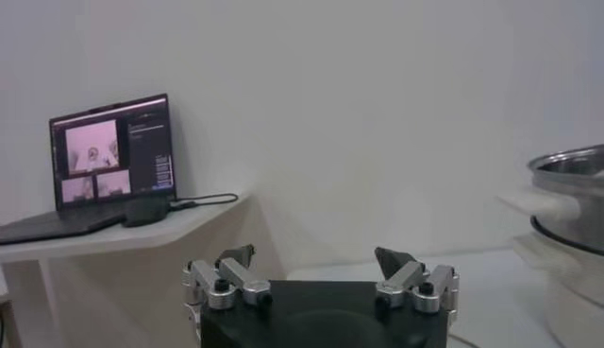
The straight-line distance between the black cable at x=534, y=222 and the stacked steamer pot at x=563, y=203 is 9.1 centimeters.
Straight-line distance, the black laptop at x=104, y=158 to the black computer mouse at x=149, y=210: 38.1 centimeters.
